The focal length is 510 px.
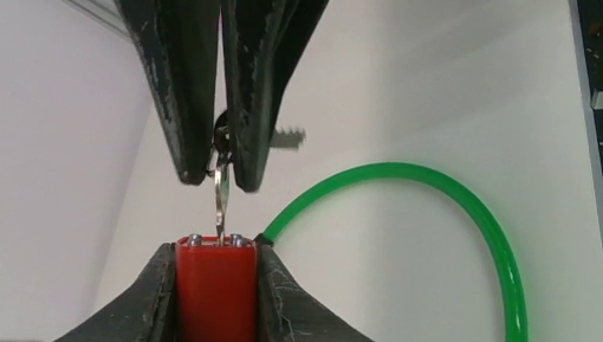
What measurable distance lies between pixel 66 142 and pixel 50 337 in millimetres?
318

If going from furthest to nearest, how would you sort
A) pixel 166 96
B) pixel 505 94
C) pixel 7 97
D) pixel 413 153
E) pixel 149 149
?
pixel 149 149 → pixel 7 97 → pixel 413 153 → pixel 505 94 → pixel 166 96

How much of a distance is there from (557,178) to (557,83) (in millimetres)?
71

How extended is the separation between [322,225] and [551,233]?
19.1cm

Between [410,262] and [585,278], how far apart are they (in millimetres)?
112

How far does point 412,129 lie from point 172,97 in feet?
1.16

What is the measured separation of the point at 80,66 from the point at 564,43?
762 millimetres

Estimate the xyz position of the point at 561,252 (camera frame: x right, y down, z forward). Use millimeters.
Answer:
(149, 48, 318)

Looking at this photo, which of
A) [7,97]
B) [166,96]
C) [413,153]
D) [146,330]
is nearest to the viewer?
[146,330]

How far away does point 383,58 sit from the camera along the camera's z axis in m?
0.51

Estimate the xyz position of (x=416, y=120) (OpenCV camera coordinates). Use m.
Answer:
(0.093, -0.042, 0.444)

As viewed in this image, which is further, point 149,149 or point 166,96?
point 149,149

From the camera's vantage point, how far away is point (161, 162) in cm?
80.3

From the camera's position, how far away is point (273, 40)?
10.3cm

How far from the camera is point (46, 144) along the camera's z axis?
0.79 meters

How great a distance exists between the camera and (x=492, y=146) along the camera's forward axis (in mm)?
383

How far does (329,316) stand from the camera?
9.1cm

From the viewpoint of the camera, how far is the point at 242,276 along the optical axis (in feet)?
0.35

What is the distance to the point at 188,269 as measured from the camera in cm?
10.6

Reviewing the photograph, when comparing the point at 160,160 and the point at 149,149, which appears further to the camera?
the point at 149,149

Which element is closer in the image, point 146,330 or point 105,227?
point 146,330

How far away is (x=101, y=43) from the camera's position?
0.92 meters

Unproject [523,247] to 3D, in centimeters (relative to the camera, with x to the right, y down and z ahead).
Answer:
(13.5, 4.8, 33.5)
